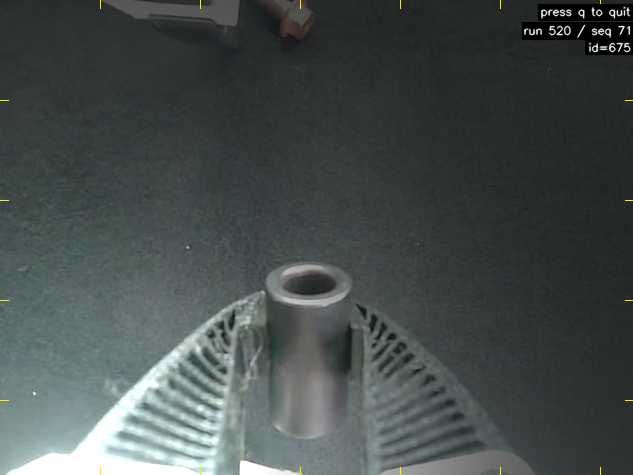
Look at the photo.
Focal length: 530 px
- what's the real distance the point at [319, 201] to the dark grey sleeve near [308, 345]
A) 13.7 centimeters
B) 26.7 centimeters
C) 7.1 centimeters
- A
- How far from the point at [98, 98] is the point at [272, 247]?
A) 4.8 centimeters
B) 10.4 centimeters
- B
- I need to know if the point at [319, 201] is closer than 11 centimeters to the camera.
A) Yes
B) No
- B
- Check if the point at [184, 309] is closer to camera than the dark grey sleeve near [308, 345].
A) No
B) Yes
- A
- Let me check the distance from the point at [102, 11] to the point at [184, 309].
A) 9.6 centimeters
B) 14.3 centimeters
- B
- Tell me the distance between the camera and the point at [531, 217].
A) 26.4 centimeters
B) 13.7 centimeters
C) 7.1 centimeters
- A
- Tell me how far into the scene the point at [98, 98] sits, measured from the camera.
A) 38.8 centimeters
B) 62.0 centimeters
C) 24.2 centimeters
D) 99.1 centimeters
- C
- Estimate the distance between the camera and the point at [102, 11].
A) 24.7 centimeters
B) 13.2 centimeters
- A
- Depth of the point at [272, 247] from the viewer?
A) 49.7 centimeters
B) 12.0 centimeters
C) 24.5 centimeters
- C
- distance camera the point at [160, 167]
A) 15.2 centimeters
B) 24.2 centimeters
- B
